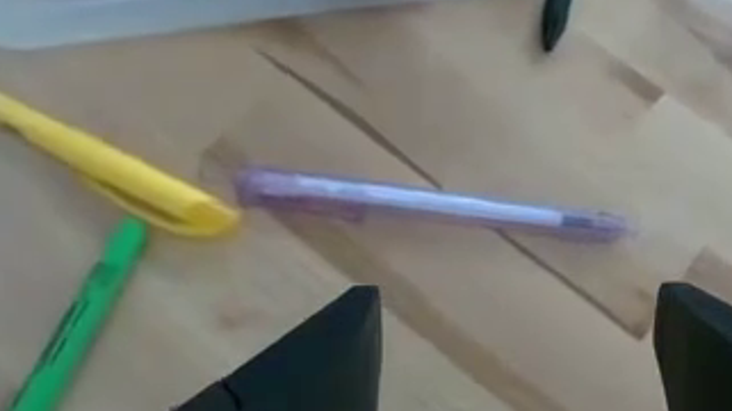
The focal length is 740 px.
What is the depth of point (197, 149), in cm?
25.6
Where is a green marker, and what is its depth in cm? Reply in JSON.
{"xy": [62, 350], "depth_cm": 22.0}
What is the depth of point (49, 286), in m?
0.233
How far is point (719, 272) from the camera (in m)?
0.261
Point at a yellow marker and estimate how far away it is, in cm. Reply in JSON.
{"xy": [49, 140], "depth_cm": 24.4}
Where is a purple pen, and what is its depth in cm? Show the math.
Location: (427, 202)
Opposite edges: (235, 185), (626, 232)
Size in pixels = √((626 − 235)² + (232 − 185)²) = 394 px
Physical size ≈ 13.5 cm
Depth = focal length × physical size ÷ size in pixels = 740 × 13.5 ÷ 394 = 25.4 cm
